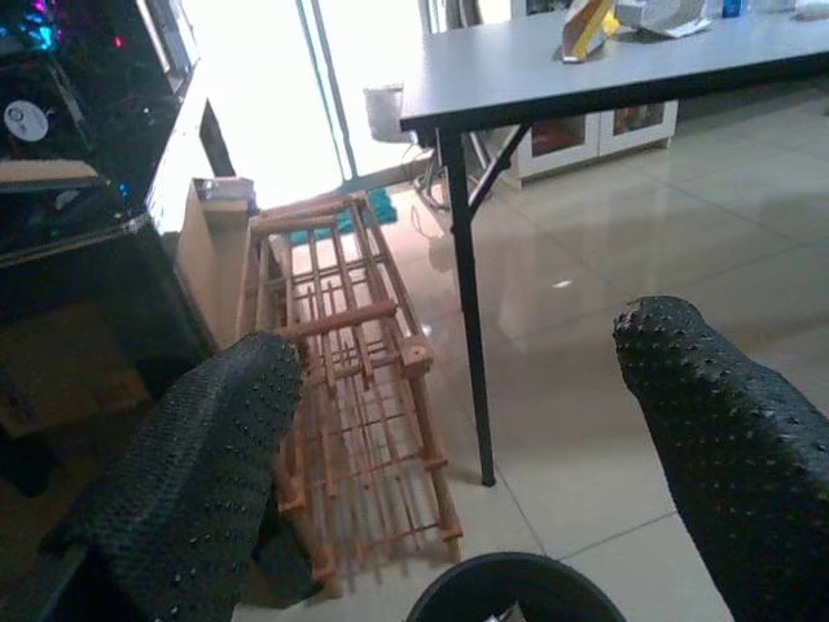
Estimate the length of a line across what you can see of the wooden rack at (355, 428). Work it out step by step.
Actual size ≈ 63.3 cm
Edge pixels: (301, 204), (385, 553)
Size in pixels = √((385 − 301)² + (553 − 204)²) = 359 px
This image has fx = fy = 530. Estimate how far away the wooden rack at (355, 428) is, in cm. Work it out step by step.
Distance = focal length × actual size ÷ size in pixels = 530 × 63.3 ÷ 359 = 93.5 cm
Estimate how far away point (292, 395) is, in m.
0.108
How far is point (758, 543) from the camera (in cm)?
6.3
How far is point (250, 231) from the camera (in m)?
0.945
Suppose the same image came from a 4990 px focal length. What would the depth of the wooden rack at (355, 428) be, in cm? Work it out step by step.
Distance = focal length × actual size ÷ size in pixels = 4990 × 63.3 ÷ 359 = 879.9 cm
